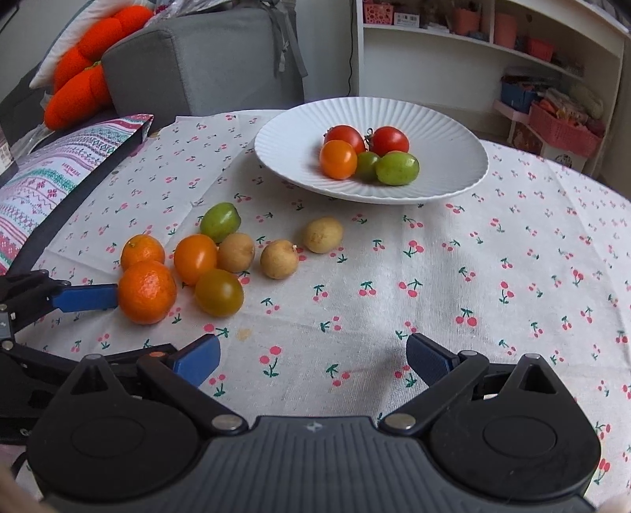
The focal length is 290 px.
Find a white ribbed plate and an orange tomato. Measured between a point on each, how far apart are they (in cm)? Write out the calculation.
White ribbed plate: at (452, 157), depth ≈ 23.6 cm
Orange tomato: at (338, 157), depth ≈ 21.9 cm
Gap across the image ≈ 11.0 cm
Depth gap = 23.6 - 21.9 = 1.7 cm
Distance = √(gap across the image² + depth gap²) = √(11.0² + 1.7²) = 11.1 cm
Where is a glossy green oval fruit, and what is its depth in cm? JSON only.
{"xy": [222, 219], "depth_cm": 21.1}
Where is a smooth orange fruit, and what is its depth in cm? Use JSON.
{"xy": [148, 289], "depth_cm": 15.8}
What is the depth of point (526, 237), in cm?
20.5
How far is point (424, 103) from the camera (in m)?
1.093
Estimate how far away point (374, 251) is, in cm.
20.4
